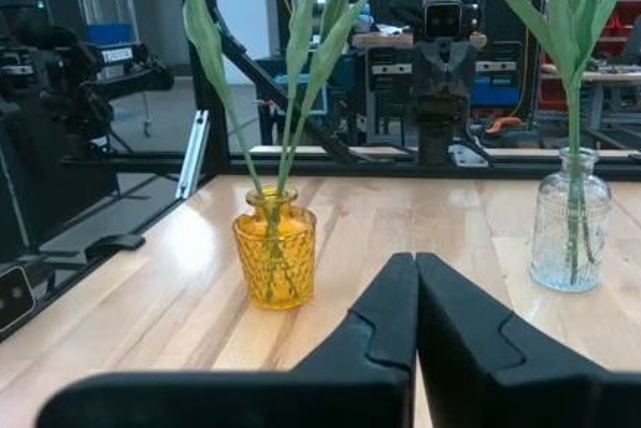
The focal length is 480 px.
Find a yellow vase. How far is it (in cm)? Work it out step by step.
Pixel: (275, 231)
Endpoints: (274, 187), (274, 308)
Span in the image = 308 − 187 = 121 px
True span ≈ 10.5 cm
Depth = focal length × true span ÷ span in the image = 480 × 10.5 ÷ 121 = 41.7 cm
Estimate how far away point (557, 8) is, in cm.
35.6
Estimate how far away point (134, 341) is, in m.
0.38
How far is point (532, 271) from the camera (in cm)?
46.2
